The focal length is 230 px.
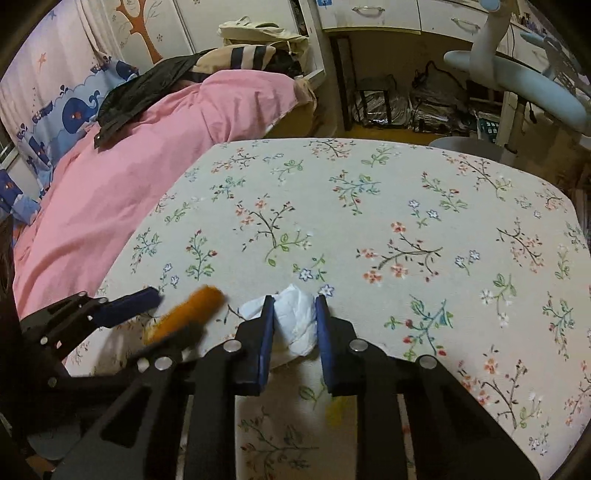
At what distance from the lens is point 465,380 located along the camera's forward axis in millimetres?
83

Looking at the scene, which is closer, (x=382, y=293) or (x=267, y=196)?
(x=382, y=293)

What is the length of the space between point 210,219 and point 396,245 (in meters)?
0.16

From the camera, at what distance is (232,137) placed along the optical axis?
1.109ft

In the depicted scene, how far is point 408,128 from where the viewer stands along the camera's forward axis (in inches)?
39.67

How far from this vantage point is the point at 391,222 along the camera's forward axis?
15.7 cm

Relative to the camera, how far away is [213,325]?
0.455 ft

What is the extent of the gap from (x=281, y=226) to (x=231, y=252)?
0.04 metres

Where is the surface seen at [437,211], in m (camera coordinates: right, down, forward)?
(0.113, -0.029, 0.153)

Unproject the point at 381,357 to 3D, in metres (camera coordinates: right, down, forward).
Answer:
(0.029, 0.037, 0.067)

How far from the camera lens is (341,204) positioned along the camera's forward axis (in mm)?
178

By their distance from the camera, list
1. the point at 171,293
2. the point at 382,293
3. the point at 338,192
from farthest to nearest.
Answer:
the point at 338,192, the point at 171,293, the point at 382,293

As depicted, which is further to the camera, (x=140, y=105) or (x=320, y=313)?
(x=140, y=105)

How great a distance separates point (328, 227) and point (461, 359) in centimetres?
12.9

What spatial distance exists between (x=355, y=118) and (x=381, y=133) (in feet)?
0.56

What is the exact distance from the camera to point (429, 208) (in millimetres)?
157

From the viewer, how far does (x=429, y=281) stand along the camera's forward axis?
12.5cm
